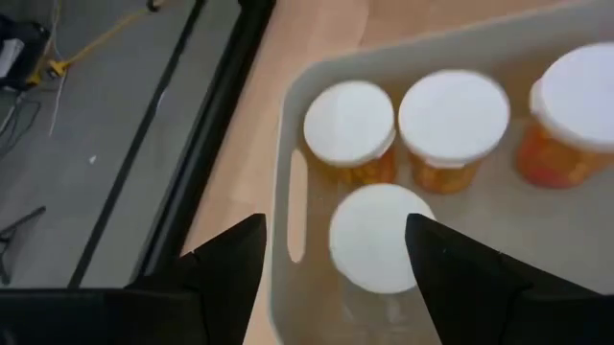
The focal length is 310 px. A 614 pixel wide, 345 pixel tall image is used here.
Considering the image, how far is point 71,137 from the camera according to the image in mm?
1468

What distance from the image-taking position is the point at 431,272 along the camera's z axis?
0.089 m

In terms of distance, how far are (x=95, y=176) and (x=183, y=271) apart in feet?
5.012

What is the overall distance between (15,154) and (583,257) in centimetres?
219.3

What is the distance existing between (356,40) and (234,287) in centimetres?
23.8

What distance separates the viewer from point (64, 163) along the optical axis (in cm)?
141.4

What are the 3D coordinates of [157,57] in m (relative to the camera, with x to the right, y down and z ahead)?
(-0.727, -0.564, 1.473)

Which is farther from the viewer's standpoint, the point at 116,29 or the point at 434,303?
the point at 116,29

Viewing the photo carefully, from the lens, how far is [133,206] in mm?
1176

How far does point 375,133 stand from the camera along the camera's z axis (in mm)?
147

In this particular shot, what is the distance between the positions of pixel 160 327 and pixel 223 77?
25.7 centimetres

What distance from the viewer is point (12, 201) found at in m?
1.447

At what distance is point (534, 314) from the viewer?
53 millimetres

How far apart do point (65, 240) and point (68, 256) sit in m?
0.078

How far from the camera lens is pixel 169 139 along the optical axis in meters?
1.228

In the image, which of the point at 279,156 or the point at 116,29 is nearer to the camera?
the point at 279,156

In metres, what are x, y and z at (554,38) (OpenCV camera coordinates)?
(0.106, -0.059, 0.133)

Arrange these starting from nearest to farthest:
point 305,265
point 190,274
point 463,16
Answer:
1. point 190,274
2. point 305,265
3. point 463,16

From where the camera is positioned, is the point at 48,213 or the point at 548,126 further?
the point at 48,213

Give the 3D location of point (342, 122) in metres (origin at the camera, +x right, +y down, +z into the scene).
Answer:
(0.016, -0.027, 0.153)

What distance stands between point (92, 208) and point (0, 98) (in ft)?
3.687

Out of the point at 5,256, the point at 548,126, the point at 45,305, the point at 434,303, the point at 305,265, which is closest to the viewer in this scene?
the point at 45,305

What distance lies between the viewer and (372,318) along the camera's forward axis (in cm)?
17.2
